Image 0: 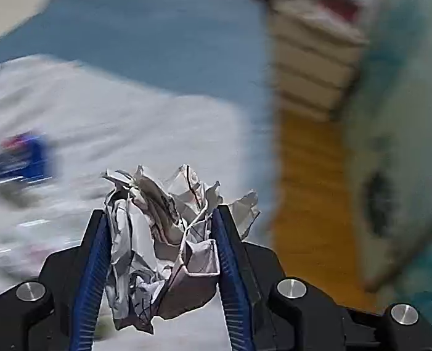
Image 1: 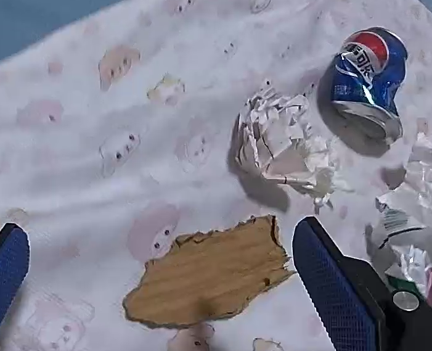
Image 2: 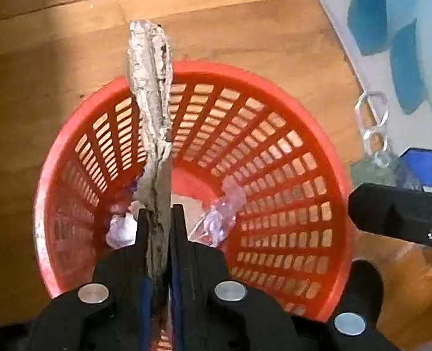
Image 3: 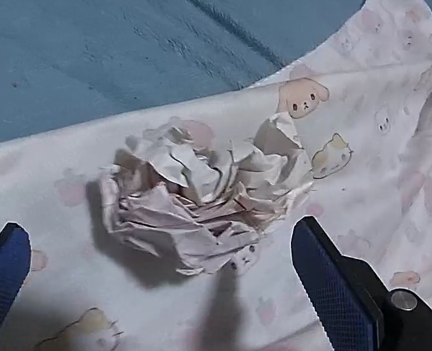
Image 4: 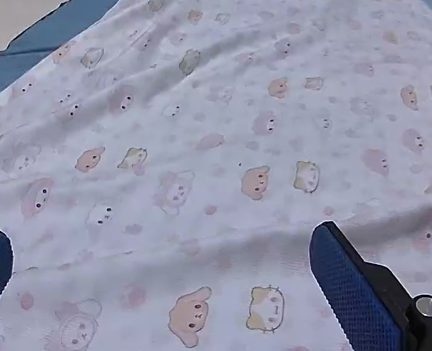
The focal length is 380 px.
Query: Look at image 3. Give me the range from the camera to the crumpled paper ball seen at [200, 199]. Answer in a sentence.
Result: The range from the camera to the crumpled paper ball seen at [200, 199] is 4.7 in.
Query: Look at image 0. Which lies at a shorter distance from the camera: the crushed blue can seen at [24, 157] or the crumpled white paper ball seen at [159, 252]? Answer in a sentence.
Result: Between the crushed blue can seen at [24, 157] and the crumpled white paper ball seen at [159, 252], the one more in the foreground is the crumpled white paper ball.
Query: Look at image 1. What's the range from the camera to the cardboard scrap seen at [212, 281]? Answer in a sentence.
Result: The cardboard scrap seen at [212, 281] is at a depth of 7.2 in.
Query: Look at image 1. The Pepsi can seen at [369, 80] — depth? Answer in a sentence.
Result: The Pepsi can seen at [369, 80] appears at a camera distance of 11.5 in.
